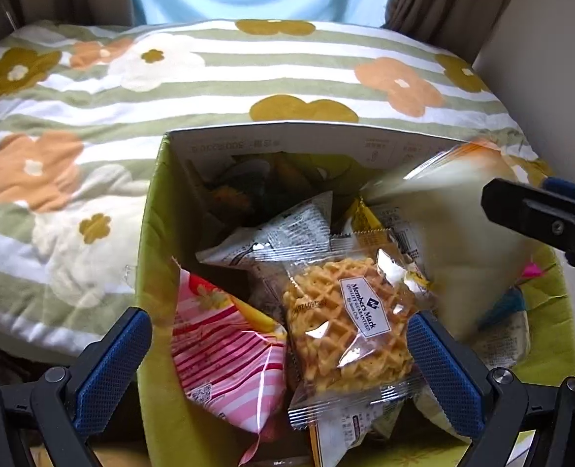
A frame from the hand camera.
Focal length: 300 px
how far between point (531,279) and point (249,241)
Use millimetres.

271 mm.

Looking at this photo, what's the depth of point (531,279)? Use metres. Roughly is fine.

0.22 m.

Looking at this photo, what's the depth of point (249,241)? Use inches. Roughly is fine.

9 in.

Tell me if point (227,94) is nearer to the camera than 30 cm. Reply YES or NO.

NO.

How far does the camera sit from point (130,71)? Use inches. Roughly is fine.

28 in.

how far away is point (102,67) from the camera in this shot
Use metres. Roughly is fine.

0.71 m.

